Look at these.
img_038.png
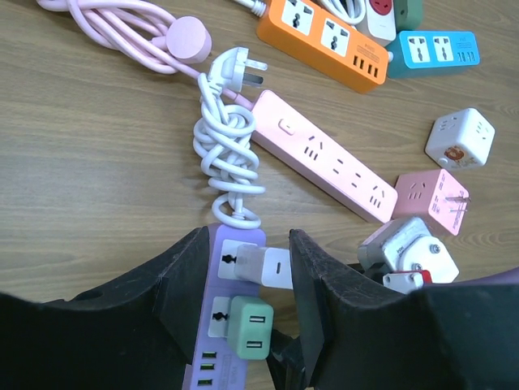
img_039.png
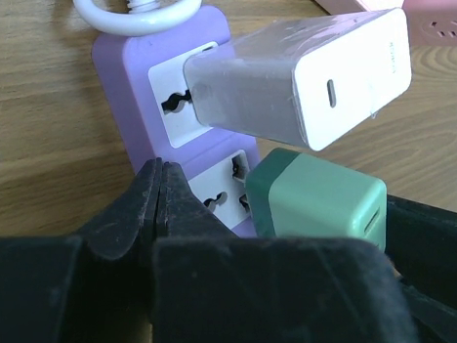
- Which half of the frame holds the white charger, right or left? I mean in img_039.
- Right
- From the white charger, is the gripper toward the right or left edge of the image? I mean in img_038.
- Left
